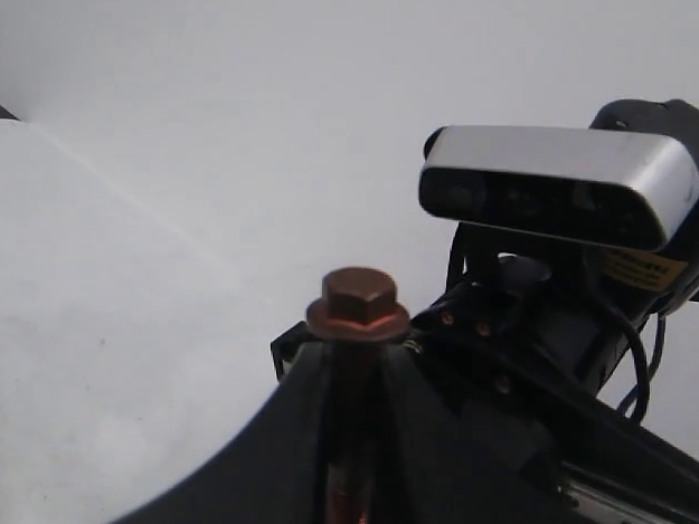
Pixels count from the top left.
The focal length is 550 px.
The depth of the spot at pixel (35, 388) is 407 millimeters.
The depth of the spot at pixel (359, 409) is 109 millimeters.
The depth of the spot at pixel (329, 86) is 644 millimeters.
